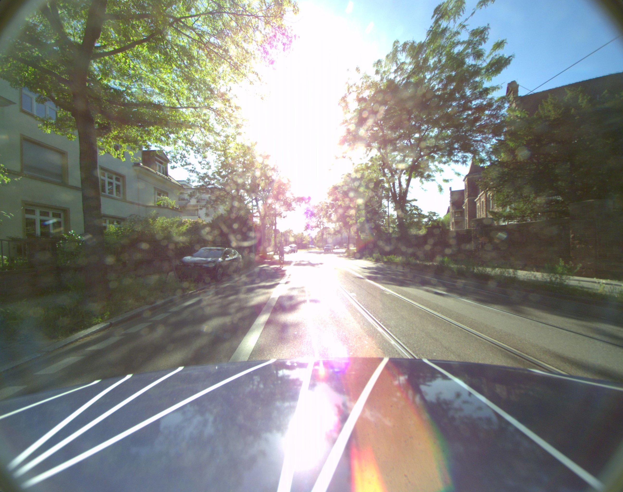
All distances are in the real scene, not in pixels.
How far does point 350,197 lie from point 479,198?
39647 millimetres

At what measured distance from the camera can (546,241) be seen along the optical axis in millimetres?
9273

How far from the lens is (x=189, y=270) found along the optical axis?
9.49m

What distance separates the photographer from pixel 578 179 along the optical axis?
1062 centimetres

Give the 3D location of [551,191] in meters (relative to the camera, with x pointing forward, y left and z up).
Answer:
(13.54, -14.77, 3.50)

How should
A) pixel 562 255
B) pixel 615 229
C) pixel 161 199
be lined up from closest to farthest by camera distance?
pixel 615 229, pixel 562 255, pixel 161 199

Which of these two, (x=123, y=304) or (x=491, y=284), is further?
(x=491, y=284)

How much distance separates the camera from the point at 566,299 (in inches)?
229

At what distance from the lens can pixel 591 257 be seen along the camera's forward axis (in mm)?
7794

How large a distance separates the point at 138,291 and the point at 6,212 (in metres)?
9.42

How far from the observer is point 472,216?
55.1 meters

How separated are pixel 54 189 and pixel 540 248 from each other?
79.2ft

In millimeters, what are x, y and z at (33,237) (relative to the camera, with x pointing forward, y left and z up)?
(13138, 16770, 644)

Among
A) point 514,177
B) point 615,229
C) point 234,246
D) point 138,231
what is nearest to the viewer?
point 615,229

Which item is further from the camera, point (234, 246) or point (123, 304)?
point (234, 246)

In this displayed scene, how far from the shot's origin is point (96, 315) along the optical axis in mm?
4948

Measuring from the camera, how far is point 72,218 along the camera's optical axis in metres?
12.6

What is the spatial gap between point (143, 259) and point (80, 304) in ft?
25.4

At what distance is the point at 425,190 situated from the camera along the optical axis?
61.1 ft

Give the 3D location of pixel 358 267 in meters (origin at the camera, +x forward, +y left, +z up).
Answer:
(16.03, -3.33, -1.41)

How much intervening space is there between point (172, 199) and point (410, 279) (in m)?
23.3

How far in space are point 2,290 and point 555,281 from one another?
50.3ft

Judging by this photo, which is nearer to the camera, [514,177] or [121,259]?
[121,259]
